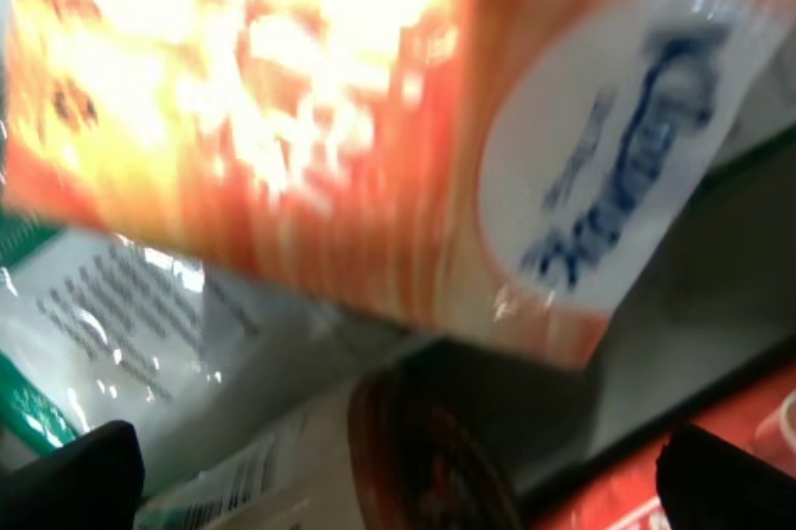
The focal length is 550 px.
For the fingers to point straight at the packet at 408,132, how much horizontal and vertical travel is needed? Use a full sentence.
Answer:
For a straight-on approach to the packet at 408,132, shift the end effector 0.002m to the right and 0.059m up.
